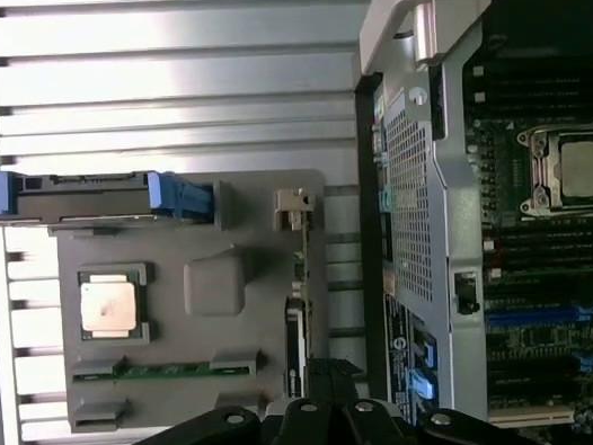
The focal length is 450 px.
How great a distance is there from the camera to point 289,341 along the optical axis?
295 millimetres

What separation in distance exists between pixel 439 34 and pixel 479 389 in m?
0.168

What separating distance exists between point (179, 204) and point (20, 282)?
0.220 metres

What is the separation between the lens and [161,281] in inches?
14.38

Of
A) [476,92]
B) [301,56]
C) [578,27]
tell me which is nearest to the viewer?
[578,27]

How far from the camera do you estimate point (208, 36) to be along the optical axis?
0.374 m

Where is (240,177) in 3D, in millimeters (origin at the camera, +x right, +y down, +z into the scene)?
(-46, -37, 368)

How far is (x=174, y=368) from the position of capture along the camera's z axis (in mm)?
351

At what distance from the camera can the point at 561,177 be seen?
1.139 feet

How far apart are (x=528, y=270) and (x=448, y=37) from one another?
22.3cm

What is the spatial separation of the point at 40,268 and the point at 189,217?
17.8 centimetres

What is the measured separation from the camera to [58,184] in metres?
0.218

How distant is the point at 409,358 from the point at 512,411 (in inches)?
3.69

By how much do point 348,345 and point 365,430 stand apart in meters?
0.285

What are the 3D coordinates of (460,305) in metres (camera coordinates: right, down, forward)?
(0.077, 0.039, 0.204)

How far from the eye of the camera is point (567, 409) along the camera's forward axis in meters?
0.345

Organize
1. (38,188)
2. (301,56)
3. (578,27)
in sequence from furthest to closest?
(301,56)
(578,27)
(38,188)

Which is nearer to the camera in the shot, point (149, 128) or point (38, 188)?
point (38, 188)

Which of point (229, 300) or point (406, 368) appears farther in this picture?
point (406, 368)

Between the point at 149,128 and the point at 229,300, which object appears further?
the point at 149,128

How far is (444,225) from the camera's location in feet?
0.676

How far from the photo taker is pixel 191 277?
0.227 meters

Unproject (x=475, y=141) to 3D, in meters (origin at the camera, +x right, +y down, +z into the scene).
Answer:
(0.143, -0.065, 0.353)
